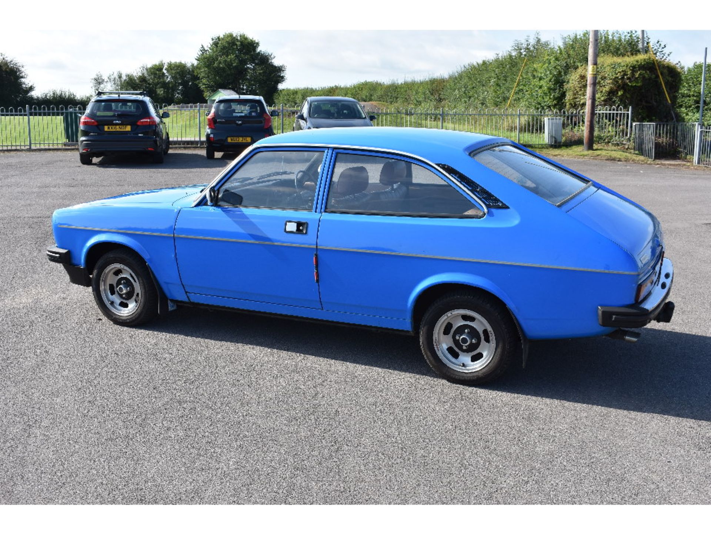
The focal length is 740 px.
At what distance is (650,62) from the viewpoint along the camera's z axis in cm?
2458

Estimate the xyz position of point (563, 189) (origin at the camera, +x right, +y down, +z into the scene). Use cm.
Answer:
(141, -52, 499)

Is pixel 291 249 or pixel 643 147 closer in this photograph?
pixel 291 249

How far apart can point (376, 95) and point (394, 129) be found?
45901mm

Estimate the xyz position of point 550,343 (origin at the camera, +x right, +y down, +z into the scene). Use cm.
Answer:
(149, 58, 568)

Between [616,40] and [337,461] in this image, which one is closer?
[337,461]

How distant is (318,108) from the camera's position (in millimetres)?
19438

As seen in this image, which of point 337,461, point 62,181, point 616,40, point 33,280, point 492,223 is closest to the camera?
point 337,461

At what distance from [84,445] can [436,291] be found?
231cm

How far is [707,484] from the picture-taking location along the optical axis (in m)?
3.57

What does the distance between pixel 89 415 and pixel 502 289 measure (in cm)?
259

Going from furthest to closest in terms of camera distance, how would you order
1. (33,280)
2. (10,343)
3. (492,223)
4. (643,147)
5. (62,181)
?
1. (643,147)
2. (62,181)
3. (33,280)
4. (10,343)
5. (492,223)

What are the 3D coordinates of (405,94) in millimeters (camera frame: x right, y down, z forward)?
(3144, -10823, 46312)

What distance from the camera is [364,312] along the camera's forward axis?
16.5 feet

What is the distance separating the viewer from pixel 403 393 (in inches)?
186

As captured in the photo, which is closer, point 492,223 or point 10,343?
point 492,223

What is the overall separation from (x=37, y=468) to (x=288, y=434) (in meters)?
1.30

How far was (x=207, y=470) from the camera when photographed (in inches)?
147

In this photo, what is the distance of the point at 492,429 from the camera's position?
4199mm

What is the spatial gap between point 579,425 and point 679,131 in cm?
2063

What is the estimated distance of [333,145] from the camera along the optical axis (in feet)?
16.9

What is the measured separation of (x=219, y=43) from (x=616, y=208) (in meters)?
77.2

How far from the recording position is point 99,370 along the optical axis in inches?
200
